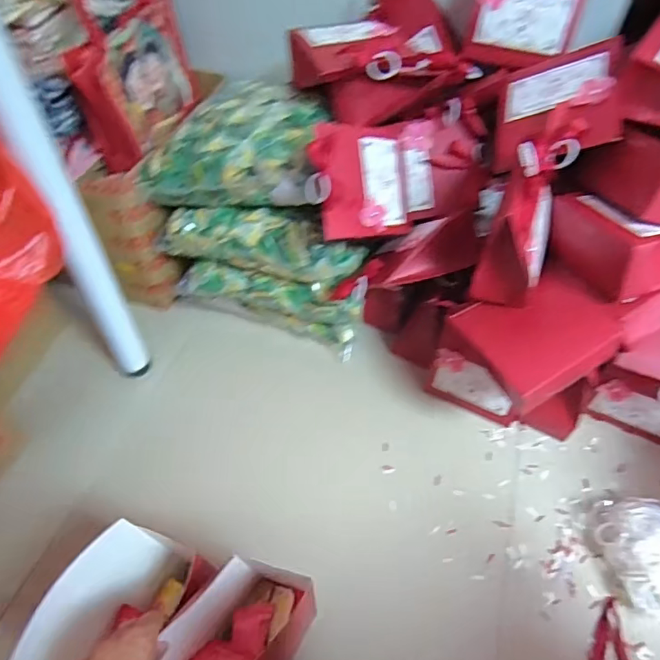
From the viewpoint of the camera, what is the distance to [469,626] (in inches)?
25.03

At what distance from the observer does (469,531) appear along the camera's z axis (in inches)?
27.93

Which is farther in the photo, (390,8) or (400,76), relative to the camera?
(390,8)

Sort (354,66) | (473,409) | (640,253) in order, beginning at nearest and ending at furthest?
(640,253) → (354,66) → (473,409)

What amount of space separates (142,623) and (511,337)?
20.84 inches

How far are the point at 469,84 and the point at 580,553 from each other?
2.255 ft

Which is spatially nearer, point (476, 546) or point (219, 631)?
point (219, 631)

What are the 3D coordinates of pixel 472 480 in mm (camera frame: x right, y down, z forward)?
(213, 226, 754)

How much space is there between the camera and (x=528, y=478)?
2.499ft

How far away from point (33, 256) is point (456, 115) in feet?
2.017

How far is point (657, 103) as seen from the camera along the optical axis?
24.94 inches

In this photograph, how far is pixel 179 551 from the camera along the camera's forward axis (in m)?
0.582

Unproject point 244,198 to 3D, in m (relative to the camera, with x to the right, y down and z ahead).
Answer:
(-0.129, -0.198, 0.760)

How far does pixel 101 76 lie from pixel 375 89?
409mm

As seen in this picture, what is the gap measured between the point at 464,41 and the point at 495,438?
0.632 m

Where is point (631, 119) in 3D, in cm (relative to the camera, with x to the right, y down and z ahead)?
(39.5, -27.7, 66.1)

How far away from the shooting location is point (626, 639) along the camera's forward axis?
62.7 centimetres

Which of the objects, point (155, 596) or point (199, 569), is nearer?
point (199, 569)

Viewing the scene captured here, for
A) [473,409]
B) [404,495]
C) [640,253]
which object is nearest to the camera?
[640,253]

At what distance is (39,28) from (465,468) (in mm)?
937

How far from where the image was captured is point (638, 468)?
0.778 meters

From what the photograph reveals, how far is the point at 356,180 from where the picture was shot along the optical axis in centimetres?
68.7

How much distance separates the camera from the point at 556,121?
2.176ft
